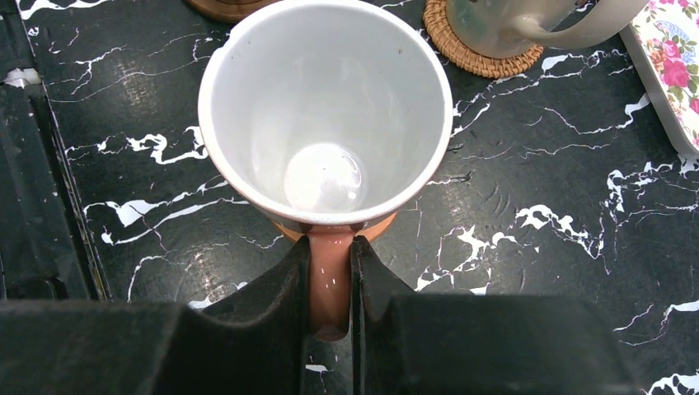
Pixel (x=384, y=62) appears at a camera distance of thirteen centimetres.
The distance from the camera to pixel (x=658, y=366) is twenty-three centimetres.
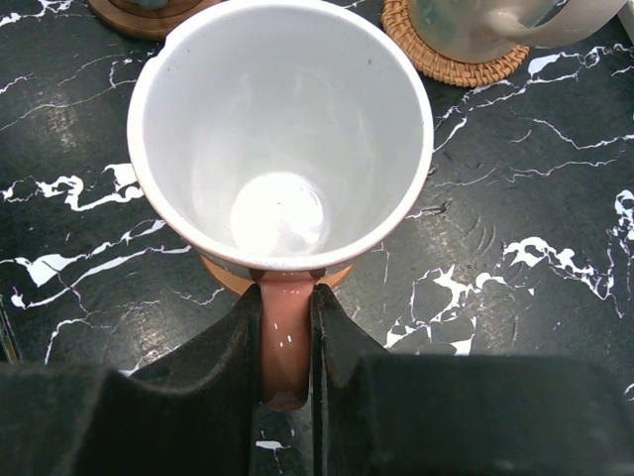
Pixel (x=280, y=204) appears at a camera distance of seventeen centimetres.
The distance from the camera to pixel (x=375, y=55) is thirteen centimetres.
